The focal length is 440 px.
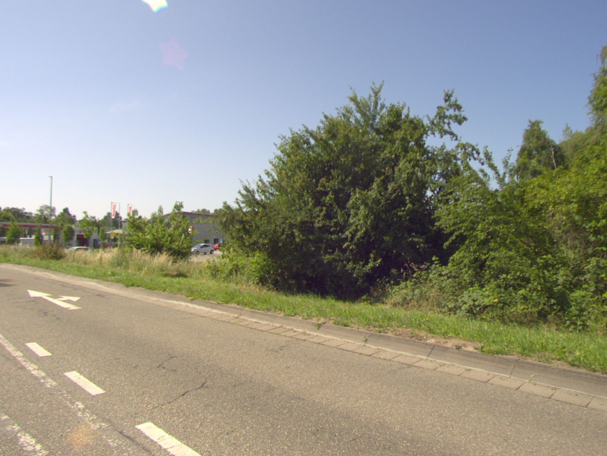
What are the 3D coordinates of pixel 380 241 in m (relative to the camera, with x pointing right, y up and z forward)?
(1.96, -0.32, 11.06)

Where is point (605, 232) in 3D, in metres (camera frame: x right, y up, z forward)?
(5.56, -0.08, 7.81)

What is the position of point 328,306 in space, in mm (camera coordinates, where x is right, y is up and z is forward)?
(700, -2045, 11763)

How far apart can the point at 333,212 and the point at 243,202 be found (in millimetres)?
2523

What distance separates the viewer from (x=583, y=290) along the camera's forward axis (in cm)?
836

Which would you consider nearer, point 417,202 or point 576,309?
point 576,309

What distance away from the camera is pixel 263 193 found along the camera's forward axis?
13189 millimetres

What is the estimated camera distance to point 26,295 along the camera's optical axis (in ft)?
42.7

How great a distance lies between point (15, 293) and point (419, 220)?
40.1 feet

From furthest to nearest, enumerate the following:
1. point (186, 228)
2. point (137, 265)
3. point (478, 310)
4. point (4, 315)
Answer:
point (186, 228) > point (137, 265) > point (4, 315) > point (478, 310)

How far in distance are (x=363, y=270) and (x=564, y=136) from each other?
56611mm

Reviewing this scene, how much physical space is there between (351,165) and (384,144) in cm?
140

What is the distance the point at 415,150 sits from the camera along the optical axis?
1257cm

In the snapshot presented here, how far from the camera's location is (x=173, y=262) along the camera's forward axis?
26153 mm

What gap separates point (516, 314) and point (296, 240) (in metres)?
5.89

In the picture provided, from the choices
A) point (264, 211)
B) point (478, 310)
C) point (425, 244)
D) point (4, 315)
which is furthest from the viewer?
point (264, 211)

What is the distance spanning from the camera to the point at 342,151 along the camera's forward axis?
39.8 feet

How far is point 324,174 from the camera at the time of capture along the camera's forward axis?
11993 millimetres

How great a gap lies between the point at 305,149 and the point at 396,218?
10.4 ft

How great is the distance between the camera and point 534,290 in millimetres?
8046

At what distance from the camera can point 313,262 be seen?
11.3m

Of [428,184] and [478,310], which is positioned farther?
[428,184]

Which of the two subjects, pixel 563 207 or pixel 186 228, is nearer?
pixel 563 207
